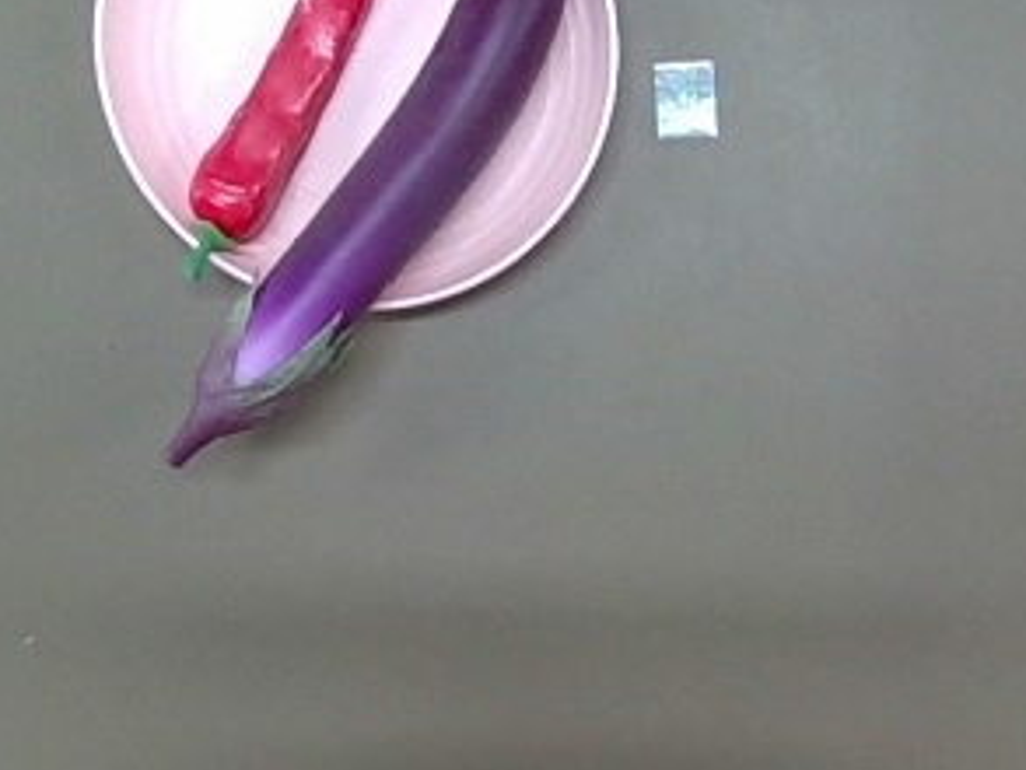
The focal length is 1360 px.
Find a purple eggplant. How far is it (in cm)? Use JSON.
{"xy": [400, 148], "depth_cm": 50.2}
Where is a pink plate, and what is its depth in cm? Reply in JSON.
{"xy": [169, 12], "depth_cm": 52.4}
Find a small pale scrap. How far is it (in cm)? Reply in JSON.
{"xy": [688, 96], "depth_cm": 54.7}
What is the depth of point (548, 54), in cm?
53.6
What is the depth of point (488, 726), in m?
0.572
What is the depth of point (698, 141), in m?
0.549
